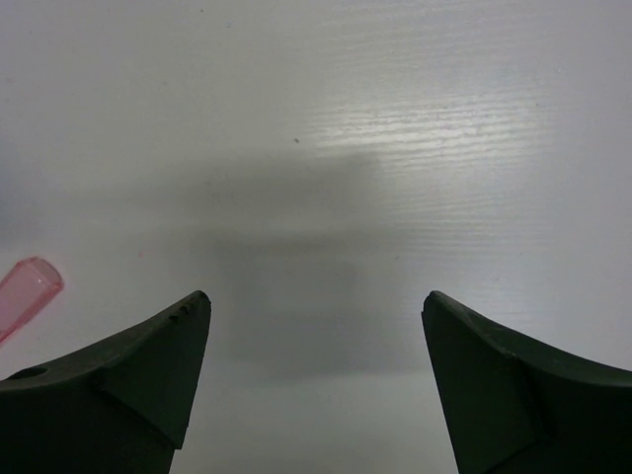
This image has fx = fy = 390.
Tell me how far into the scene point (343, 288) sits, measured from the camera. 223 millimetres.
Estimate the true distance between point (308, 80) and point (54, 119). 146 millimetres.
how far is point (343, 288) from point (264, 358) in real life 66 millimetres.
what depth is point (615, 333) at 214 millimetres.
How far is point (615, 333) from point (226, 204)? 230 millimetres.
